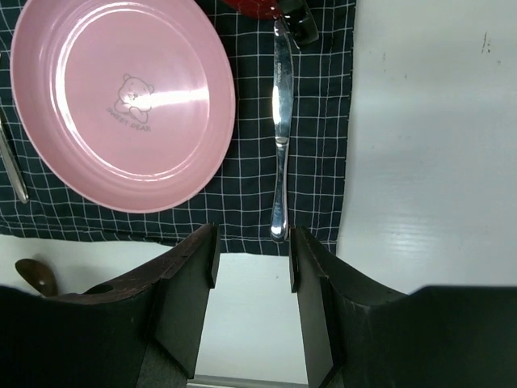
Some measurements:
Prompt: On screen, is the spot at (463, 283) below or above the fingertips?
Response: Below.

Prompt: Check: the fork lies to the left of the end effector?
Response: Yes.

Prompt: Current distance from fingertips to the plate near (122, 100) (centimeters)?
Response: About 20.6 cm.

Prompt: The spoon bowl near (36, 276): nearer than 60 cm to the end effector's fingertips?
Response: Yes.

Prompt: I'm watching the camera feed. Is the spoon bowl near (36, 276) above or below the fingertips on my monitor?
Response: Below.

